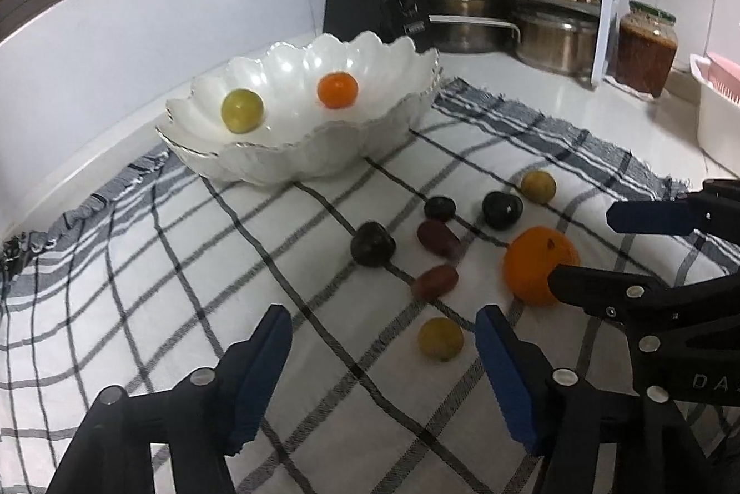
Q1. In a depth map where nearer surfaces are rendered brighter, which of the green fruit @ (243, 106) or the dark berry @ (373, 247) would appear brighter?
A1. The dark berry

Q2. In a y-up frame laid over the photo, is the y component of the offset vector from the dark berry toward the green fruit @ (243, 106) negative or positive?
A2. Positive

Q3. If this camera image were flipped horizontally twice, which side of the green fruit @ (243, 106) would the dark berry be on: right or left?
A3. Right

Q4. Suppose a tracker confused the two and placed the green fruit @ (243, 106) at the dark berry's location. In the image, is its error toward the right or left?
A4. Right

